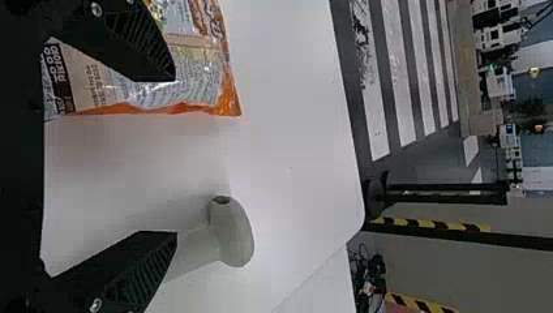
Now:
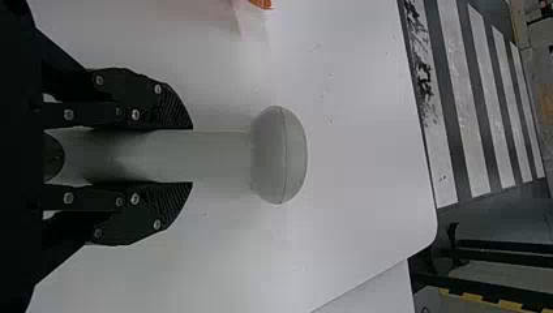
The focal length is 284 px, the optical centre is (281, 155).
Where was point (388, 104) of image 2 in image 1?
[329, 139]
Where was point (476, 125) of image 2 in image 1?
[406, 81]
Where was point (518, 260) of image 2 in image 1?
[431, 198]
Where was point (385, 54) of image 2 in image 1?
[327, 98]
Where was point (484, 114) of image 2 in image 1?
[413, 69]
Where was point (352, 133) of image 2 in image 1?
[305, 172]
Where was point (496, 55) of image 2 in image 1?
[426, 10]
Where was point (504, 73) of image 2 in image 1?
[431, 28]
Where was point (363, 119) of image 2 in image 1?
[312, 158]
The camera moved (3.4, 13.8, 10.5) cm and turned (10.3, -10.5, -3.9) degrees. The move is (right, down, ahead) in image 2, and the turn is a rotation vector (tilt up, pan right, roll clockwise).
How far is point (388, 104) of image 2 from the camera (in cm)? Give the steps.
Match in image 1: (329, 139)
Lens distortion: small
Corrected for the turn = (329, 139) rotated by (-10.3, 10.5, 3.9) degrees = (385, 196)
Shift in y = 196 - 104 = 92 px
Pixels from centre = 196 - 155 = 41 px
Depth = (focal length * move down - pixels from centre * move ahead) / shift = (284 * 13.8 - 41 * 10.5) / 92 = (3919.2 - 430.5) / 92 = 3488.7 / 92 = 37.9 cm
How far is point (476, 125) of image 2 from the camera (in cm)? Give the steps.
Match in image 1: (406, 81)
Lens distortion: small
Corrected for the turn = (406, 81) rotated by (-10.3, 10.5, 3.9) degrees = (473, 140)
Shift in y = 140 - 125 = 15 px
Pixels from centre = 140 - 155 = -15 px
Depth = (focal length * move down - pixels from centre * move ahead) / shift = (284 * 13.8 - (-15) * 10.5) / 15 = (3919.2 - (-157.5)) / 15 = 4076.7 / 15 = 271.8 cm
